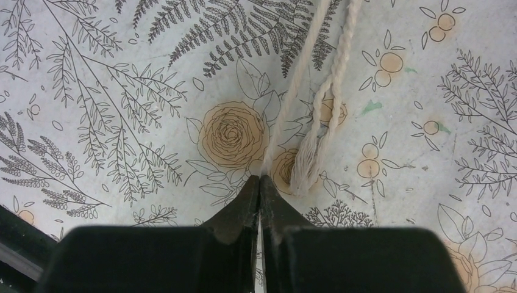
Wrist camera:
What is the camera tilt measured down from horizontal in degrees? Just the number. 86
